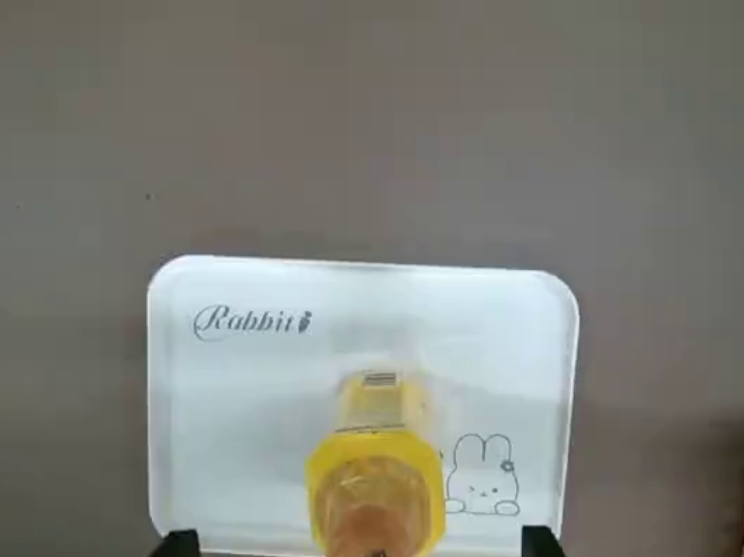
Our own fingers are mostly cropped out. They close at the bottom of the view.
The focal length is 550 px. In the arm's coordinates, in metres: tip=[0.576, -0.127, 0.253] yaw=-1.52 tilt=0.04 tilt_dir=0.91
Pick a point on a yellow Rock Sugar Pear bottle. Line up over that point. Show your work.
Yellow Rock Sugar Pear bottle: at (369, 485)
Going straight down, the gripper lands at: (379, 459)
Error right in the picture ≈ -0.003 m
Error up in the picture ≈ -0.008 m
Picture right, in the arm's axes = (cos(yaw), sin(yaw)) = (cos(-1.52), sin(-1.52)) = (0.051, -0.999)
Picture up, in the arm's axes = (-sin(yaw), cos(yaw)) = (0.999, 0.051)
Move = error right * picture right + error up * picture up = -0.003 * (0.051, -0.999) + (-0.008) * (0.999, 0.051) = (-0.008, 0.003) m
Target = tip + move = (0.576, -0.127) + (-0.008, 0.003) = (0.568, -0.124) m
Length of the move = sqrt((-0.008)^2 + 0.003^2) = 0.009 m
Lined up before moving (within 0.02 m)? 0.009 < 0.02, so yes
